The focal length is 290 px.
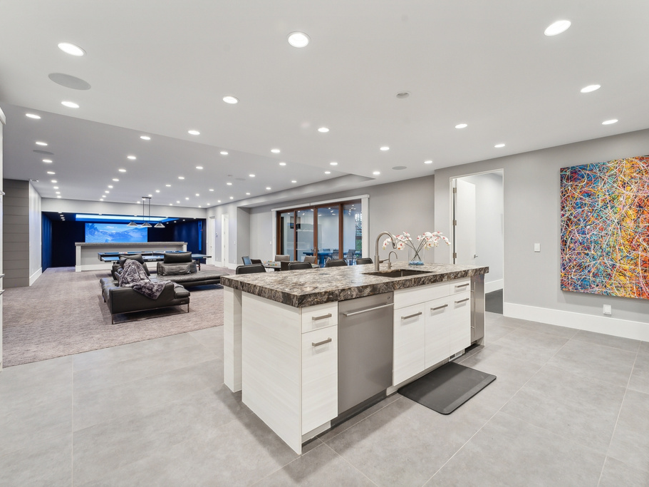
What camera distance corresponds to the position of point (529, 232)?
4.43m

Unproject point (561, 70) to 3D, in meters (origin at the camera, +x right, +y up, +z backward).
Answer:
(1.87, 1.36, -2.28)

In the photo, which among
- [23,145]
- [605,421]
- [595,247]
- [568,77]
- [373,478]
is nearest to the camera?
[373,478]

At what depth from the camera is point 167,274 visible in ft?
24.9

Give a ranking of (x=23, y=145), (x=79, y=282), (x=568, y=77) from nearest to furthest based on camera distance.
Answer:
(x=568, y=77) → (x=23, y=145) → (x=79, y=282)

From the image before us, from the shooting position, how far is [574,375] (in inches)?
103

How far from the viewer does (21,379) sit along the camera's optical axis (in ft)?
8.77

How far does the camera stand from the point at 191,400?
7.60 ft

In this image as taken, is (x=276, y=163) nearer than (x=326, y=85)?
No

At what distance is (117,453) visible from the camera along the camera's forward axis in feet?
5.70

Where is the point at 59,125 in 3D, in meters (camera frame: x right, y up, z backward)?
(-3.52, 1.57, -4.01)

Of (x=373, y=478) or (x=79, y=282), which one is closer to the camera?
(x=373, y=478)

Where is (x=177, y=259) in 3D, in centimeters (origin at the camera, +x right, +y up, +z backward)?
(-389, -44, -794)

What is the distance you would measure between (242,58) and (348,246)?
21.5ft

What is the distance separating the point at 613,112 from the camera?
303 cm

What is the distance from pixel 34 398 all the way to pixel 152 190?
8331mm

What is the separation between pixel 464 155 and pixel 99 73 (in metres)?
4.62

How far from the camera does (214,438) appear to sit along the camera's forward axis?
186cm

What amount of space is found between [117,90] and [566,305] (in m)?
5.94

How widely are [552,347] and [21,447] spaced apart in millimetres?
4665

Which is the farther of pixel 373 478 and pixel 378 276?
pixel 378 276

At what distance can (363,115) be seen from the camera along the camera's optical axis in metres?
3.23

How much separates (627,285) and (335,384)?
13.5 ft
